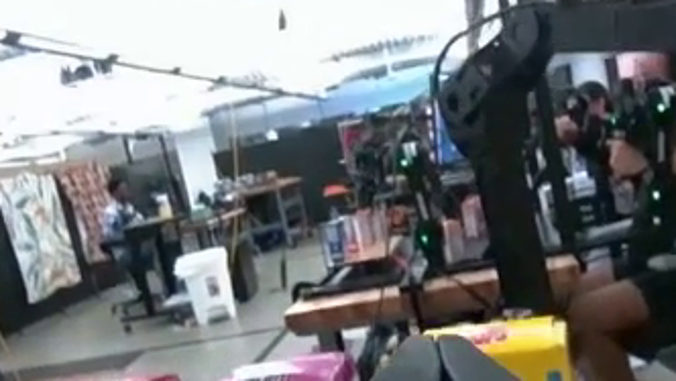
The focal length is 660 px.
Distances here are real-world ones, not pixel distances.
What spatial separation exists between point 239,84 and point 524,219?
15.695ft

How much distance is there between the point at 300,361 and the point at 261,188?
493.1 centimetres

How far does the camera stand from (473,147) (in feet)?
2.05

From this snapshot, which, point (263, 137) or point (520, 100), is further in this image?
point (263, 137)

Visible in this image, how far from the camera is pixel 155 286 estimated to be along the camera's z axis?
5277 millimetres

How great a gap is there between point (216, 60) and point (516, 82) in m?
4.84

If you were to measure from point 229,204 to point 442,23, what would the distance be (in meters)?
2.16

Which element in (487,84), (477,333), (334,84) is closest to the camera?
(477,333)

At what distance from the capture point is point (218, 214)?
5.25 m

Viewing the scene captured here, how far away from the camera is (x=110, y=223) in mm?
5106

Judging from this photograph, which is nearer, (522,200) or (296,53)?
(522,200)

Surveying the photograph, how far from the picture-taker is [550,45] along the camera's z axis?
0.56 m

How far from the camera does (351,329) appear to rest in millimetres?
1719

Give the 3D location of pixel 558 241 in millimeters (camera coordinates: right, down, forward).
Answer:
(630, 144, 1837)

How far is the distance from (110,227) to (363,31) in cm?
242.3

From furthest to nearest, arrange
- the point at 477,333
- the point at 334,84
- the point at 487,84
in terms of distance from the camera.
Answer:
1. the point at 334,84
2. the point at 487,84
3. the point at 477,333

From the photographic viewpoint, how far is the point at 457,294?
159.9 cm

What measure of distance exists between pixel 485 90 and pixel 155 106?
16.166 feet

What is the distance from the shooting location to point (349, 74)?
519.2 cm

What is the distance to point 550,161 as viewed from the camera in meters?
1.85

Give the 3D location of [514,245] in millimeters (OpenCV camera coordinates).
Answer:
(171, 53, 629)

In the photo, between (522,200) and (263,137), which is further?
(263,137)

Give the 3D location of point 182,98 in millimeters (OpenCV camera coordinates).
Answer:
(-1191, -696, 5259)
